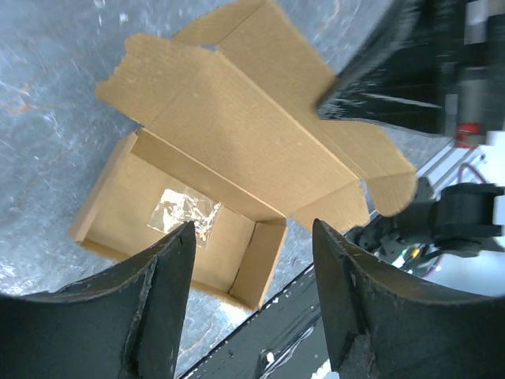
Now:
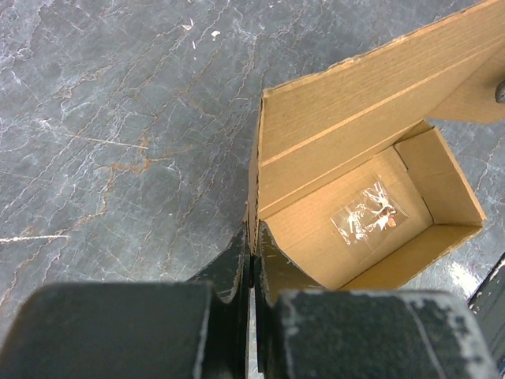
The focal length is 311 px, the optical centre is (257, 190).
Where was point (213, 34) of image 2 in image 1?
[121, 17]
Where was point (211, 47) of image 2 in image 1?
[117, 29]
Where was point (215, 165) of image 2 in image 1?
[93, 127]
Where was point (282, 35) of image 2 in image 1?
hidden
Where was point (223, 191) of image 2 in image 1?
[94, 151]
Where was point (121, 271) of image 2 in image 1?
out of view
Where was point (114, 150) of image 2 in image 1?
out of view
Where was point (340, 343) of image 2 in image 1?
on the gripper
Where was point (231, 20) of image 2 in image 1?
[141, 13]
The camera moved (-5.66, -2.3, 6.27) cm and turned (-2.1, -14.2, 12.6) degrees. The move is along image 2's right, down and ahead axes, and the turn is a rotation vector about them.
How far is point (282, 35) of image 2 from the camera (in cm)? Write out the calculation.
Match in image 1: hidden, so can't triangulate
Estimated depth: about 29.4 cm
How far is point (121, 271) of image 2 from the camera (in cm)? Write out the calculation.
Match in image 1: out of view, so can't triangulate
Estimated depth: about 23.5 cm
